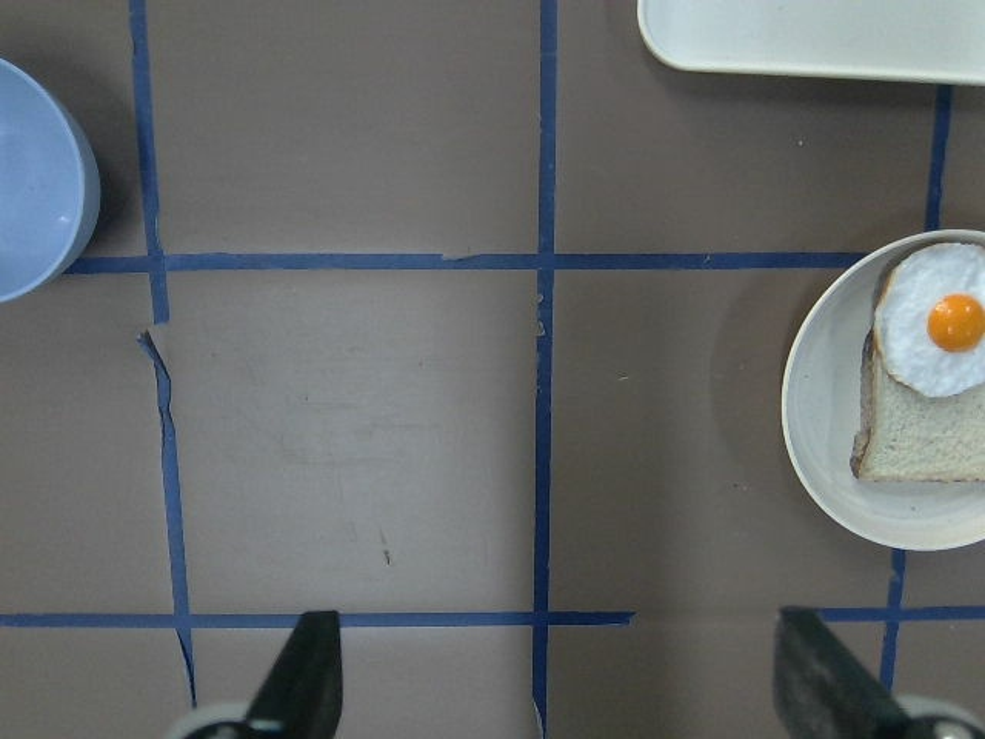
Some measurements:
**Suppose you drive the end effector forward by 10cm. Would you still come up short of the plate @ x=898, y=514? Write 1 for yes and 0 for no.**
1

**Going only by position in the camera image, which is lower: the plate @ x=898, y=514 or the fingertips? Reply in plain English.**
The fingertips are lower in the camera image.

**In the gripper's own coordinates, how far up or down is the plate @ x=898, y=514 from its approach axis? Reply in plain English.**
It's 6.9cm down in the gripper's frame.

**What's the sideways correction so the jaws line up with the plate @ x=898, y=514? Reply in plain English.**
It's 24.6cm right.

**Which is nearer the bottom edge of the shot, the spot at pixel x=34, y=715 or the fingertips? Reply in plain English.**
The spot at pixel x=34, y=715 is closer to the bottom edge than the fingertips.

